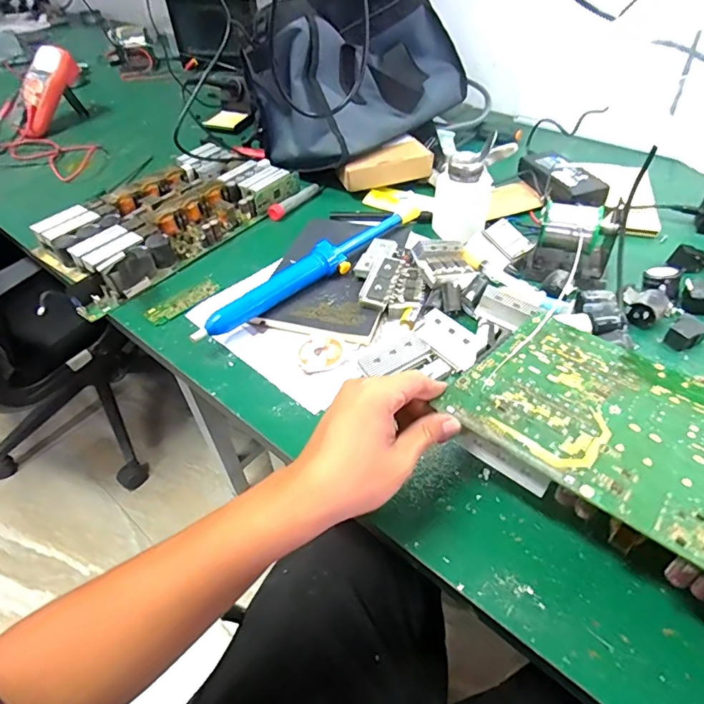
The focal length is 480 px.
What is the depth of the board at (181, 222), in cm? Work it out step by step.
Opposite edges: (76, 306), (295, 174)
Physical size ~ 35.0 cm
Size in the image = sqrt((295 - 76)**2 + (306 - 174)**2) = 256 px
Depth = focal length * physical size / size in the image = 480 * 35.0 / 256 = 65.6 cm
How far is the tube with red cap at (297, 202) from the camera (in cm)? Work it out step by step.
Opposite edges: (268, 217), (317, 184)
Physical size ~ 8.4 cm
Size in the image = sqrt((317 - 268)**2 + (217 - 184)**2) = 59 px
Depth = focal length * physical size / size in the image = 480 * 8.4 / 59 = 68.3 cm
